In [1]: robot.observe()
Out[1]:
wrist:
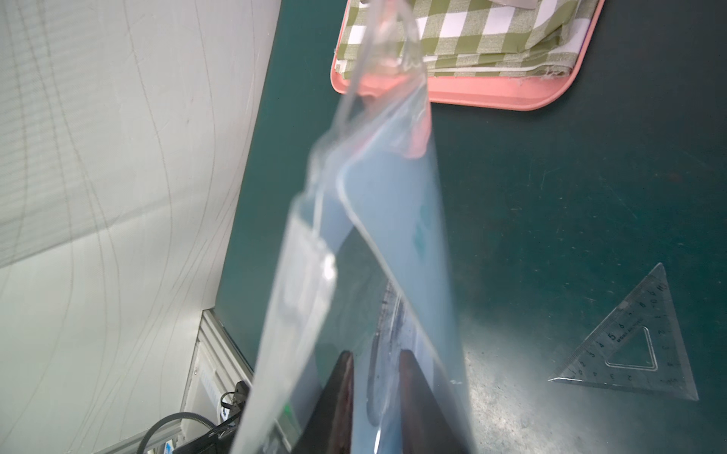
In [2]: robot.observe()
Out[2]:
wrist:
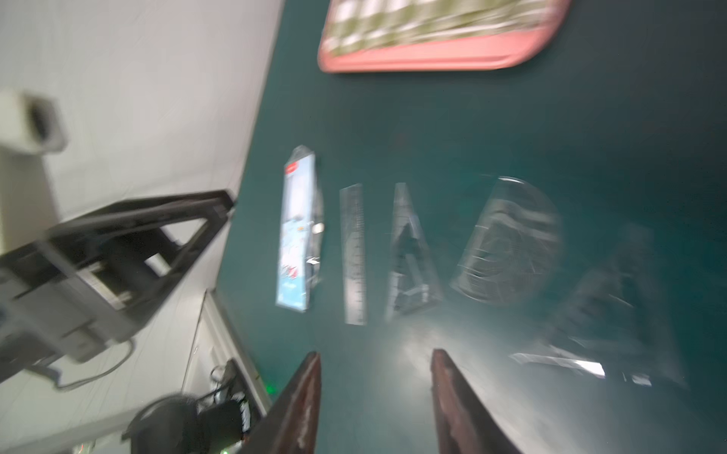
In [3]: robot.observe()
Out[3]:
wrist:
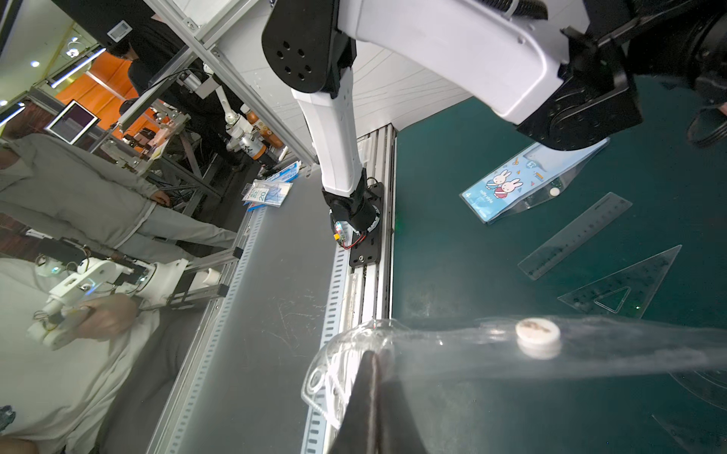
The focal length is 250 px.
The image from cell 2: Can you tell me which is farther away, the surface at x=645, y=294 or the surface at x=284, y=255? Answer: The surface at x=284, y=255
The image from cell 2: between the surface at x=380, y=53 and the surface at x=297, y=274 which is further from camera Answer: The surface at x=297, y=274
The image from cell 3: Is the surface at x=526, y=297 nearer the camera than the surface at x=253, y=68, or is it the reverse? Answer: The surface at x=526, y=297
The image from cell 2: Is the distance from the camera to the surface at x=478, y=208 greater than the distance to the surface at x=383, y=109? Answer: No
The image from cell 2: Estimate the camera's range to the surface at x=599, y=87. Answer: 180 millimeters
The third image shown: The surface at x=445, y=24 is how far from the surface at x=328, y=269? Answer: 474 millimeters
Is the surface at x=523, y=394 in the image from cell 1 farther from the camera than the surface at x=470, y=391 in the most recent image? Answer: No
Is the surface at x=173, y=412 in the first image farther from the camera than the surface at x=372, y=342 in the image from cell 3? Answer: Yes
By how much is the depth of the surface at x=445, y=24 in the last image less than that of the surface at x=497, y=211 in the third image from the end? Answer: 75 millimeters
